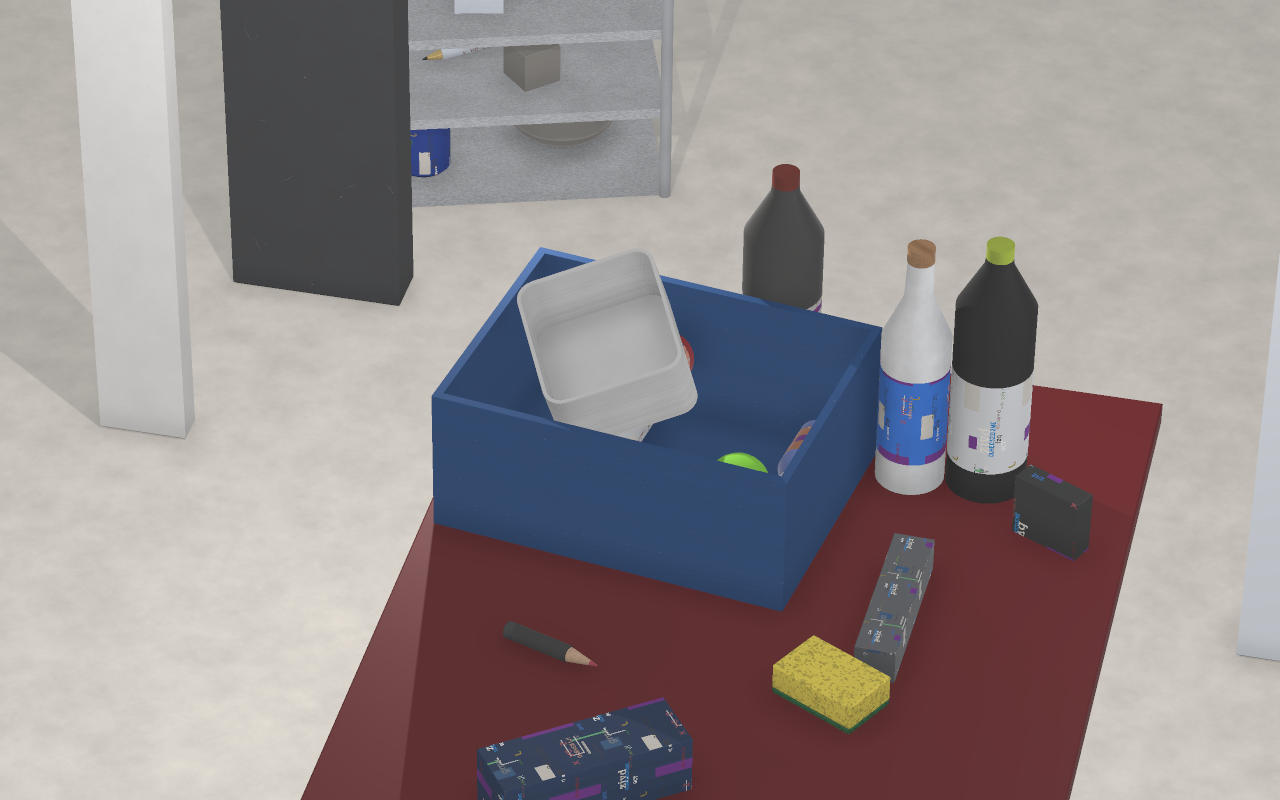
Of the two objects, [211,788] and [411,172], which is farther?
[411,172]

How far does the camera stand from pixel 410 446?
21.643 feet

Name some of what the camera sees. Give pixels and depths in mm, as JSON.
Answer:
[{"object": "bin", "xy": [607, 344], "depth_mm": 5214}]

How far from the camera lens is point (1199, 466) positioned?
6.579 m

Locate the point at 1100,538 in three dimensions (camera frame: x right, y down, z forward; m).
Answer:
(0.495, 0.149, 5.192)

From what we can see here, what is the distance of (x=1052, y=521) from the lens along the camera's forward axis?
5.151 meters

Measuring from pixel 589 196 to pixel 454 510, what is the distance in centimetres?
195.5

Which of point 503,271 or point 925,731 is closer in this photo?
point 925,731

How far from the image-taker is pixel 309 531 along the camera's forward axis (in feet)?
21.138

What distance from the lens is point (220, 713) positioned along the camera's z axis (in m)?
6.139

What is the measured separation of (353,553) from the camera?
6406mm

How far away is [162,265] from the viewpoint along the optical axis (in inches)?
253.30

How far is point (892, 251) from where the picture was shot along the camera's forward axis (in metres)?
6.986

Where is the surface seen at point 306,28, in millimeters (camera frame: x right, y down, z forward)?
(-457, -509, 6615)

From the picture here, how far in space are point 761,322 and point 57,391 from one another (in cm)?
171.6

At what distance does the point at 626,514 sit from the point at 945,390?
380 mm

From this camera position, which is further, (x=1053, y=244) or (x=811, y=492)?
(x=1053, y=244)

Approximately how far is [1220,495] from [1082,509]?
1.437 m
